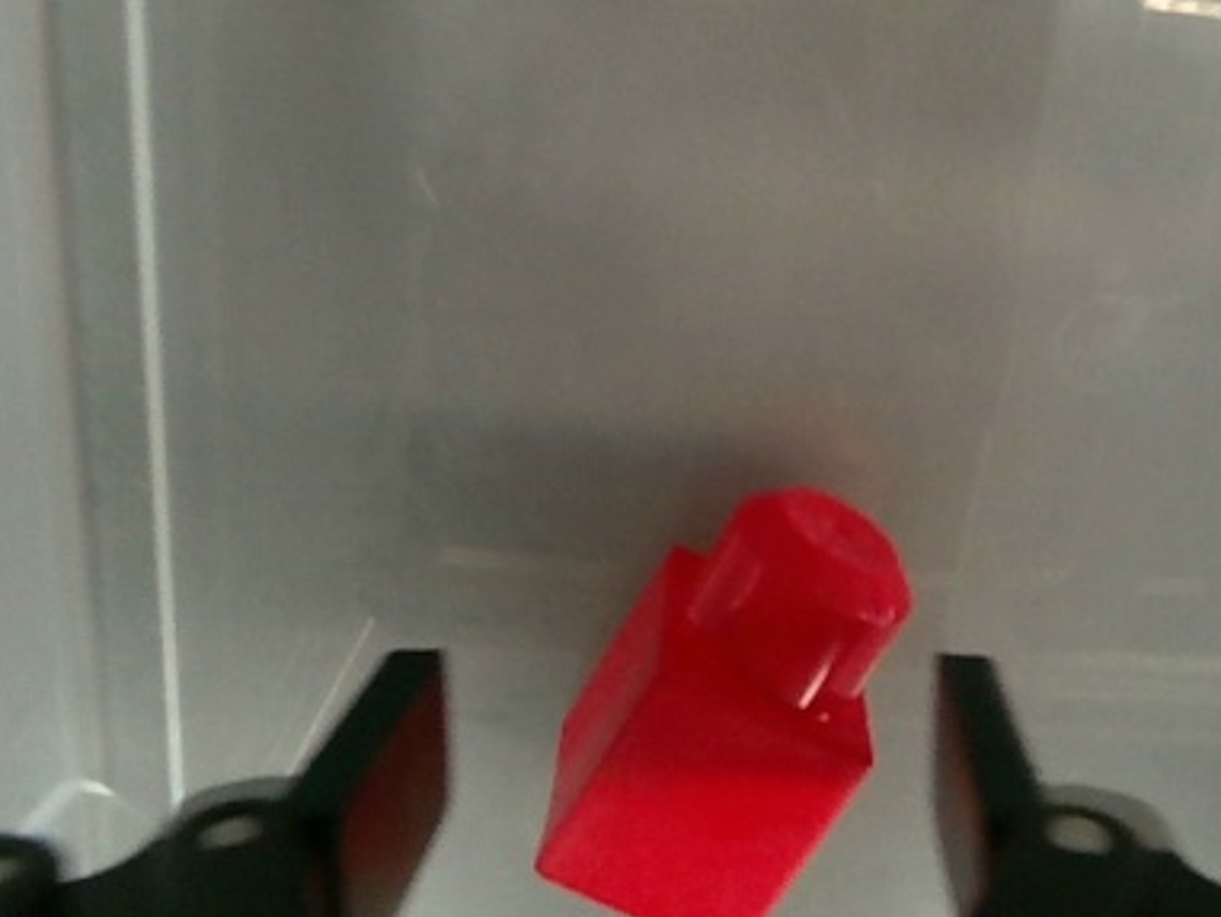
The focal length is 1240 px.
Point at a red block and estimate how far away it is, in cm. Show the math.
Position in the image: (720, 720)
Edges: (622, 911), (852, 509)
Span in the image = √((852 − 622)² + (911 − 509)²) = 463 px
True span ≈ 6.0 cm
Depth = focal length × true span ÷ span in the image = 1240 × 6.0 ÷ 463 = 16.1 cm
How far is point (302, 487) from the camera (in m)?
0.178
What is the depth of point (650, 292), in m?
0.168
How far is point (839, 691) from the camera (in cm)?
15.6
